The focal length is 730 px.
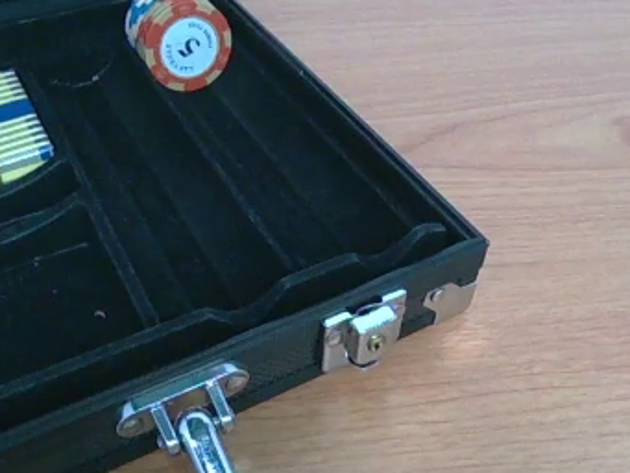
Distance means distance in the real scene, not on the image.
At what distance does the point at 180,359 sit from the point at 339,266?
49 millimetres

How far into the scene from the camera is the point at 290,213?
24.6cm

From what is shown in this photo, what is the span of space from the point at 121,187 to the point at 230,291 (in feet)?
0.220

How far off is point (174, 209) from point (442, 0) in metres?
0.233

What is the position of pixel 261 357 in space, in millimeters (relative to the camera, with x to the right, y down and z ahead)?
(-14, 32, 193)

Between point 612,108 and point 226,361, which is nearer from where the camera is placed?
point 226,361

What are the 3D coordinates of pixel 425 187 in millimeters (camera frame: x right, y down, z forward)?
(36, -16, 236)

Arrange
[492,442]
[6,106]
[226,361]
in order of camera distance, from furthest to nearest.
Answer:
[6,106]
[492,442]
[226,361]

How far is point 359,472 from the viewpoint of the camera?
0.648ft

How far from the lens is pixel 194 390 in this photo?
0.591 ft

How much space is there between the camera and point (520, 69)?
35.5 centimetres

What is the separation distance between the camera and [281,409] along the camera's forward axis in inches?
8.31

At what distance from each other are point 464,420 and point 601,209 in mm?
117

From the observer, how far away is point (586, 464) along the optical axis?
7.91 inches

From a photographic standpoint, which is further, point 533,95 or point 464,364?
point 533,95

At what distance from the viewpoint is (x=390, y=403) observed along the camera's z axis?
0.702 feet

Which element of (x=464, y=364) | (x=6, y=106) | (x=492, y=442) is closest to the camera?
(x=492, y=442)

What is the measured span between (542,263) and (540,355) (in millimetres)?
42

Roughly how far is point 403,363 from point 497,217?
81 mm

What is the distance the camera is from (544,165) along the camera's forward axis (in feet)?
0.983

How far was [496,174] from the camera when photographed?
29.5cm

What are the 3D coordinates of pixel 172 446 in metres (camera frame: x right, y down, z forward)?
(-0.035, 0.051, 0.175)

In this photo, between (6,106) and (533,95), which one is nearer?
(6,106)
